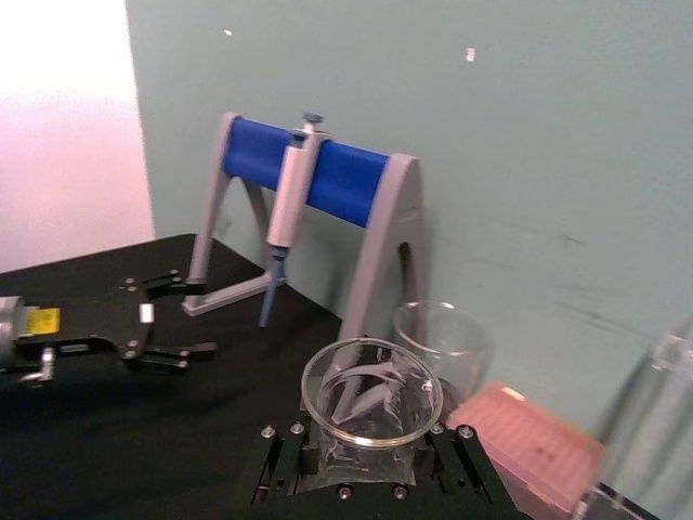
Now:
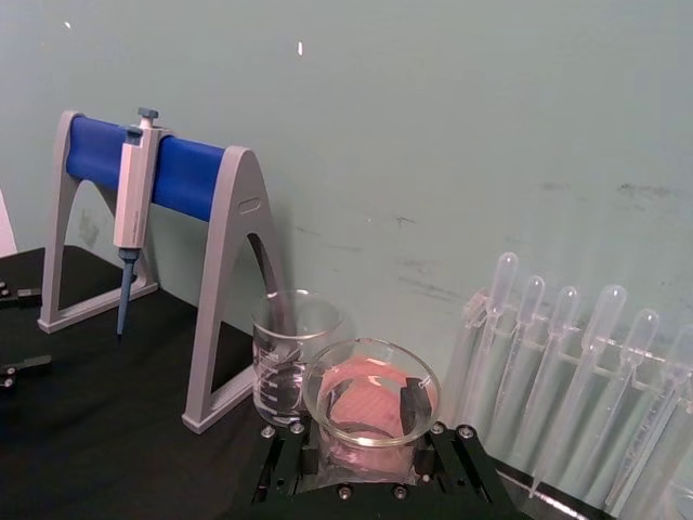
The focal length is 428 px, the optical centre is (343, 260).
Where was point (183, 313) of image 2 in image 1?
[312, 311]
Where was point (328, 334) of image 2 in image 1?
[471, 353]
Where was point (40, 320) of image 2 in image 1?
[185, 303]
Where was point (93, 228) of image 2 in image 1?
[227, 220]
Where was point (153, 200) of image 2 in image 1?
[308, 202]
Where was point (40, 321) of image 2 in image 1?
[185, 304]
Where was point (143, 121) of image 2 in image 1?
[307, 126]
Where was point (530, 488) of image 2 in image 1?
out of view
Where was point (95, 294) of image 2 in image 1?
[229, 283]
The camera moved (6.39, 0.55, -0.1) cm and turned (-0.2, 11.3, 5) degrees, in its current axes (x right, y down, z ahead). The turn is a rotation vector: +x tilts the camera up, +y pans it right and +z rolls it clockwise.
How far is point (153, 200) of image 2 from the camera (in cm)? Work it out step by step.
Same point in image 1: (308, 202)
Lens distortion: small
Corrected for the turn = (308, 202) rotated by (0.2, -11.3, -5) degrees = (215, 205)
Shift in x = 215 − 153 = 62 px
Pixels from centre = 215 − 343 = -128 px
Depth = (focal length × move right − pixels from centre × move ahead) ÷ shift = (428 × 6.39 − (-128) × (-0.1)) ÷ 62 = (2734.92 − 12.8) ÷ 62 = 2722.12 ÷ 62 = 43.9 cm
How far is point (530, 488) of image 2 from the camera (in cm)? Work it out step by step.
Same point in image 1: out of view, so can't triangulate
Depth ≈ 39.6 cm
